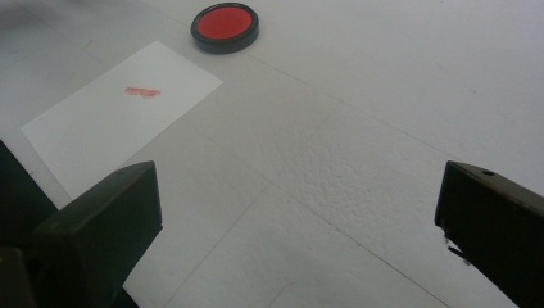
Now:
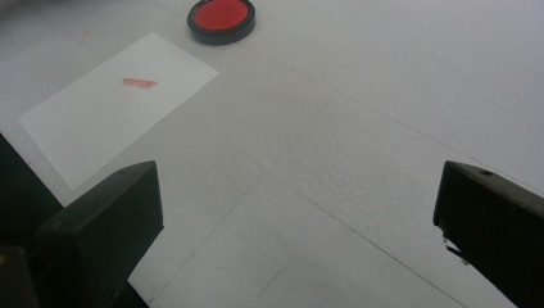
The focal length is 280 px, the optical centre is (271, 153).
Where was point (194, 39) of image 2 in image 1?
[198, 48]
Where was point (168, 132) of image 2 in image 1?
[172, 143]
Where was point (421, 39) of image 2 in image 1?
[425, 48]
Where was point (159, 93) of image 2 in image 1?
[163, 102]
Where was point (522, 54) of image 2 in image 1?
[528, 64]
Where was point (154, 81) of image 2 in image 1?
[157, 90]
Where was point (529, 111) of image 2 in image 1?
[536, 121]
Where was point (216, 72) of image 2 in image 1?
[219, 81]
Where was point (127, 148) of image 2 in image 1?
[130, 158]
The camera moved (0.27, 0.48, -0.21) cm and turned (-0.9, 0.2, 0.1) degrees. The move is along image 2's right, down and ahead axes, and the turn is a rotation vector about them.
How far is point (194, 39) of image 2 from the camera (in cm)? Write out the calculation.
In image 1: (198, 48)
Lens distortion: small
With the camera's turn undone = (198, 48) rotated by (0.9, -0.2, -0.1) degrees = (196, 43)
Disparity in y = 43 - 39 = 4 px, too small to triangulate
Estimated depth ~ 28.1 cm
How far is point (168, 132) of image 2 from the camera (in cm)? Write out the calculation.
In image 1: (172, 143)
Lens distortion: small
With the camera's turn undone = (172, 143) rotated by (0.9, -0.2, -0.1) degrees = (171, 139)
Disparity in y = 139 - 132 = 7 px, too small to triangulate
Estimated depth ~ 22.2 cm
